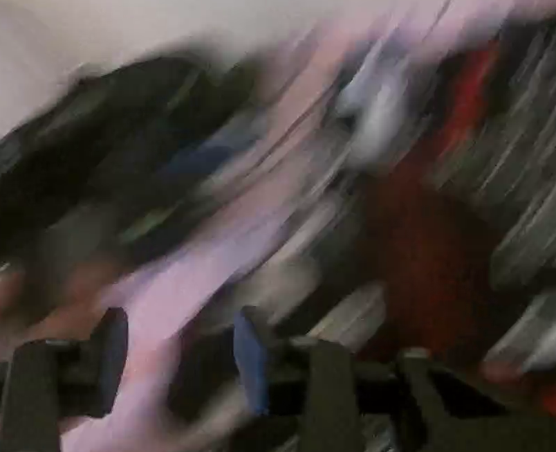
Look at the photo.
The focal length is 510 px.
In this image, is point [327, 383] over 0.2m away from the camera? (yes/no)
No
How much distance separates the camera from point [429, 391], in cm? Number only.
7.8
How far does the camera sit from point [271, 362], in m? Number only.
0.095
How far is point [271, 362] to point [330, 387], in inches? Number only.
0.7
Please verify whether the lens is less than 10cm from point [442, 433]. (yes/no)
Yes
